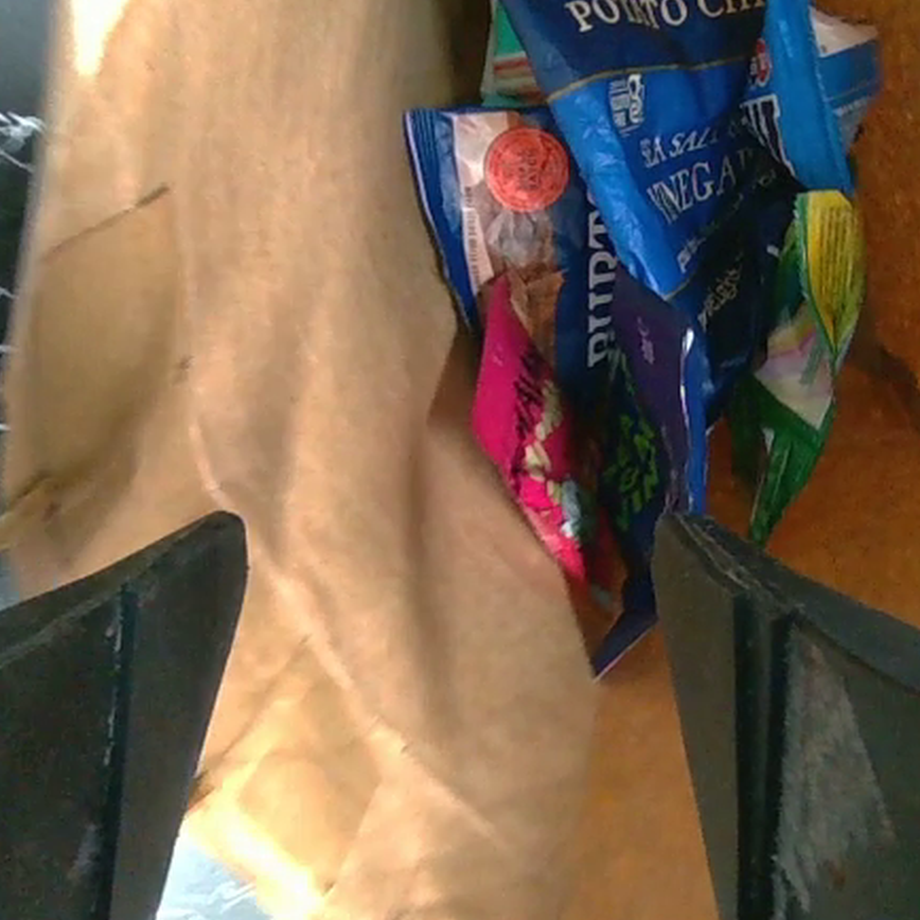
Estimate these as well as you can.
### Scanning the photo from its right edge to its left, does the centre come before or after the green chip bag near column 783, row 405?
after

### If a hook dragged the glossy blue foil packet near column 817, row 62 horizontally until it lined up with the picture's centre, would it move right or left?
left

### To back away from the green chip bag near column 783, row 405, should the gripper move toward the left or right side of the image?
left

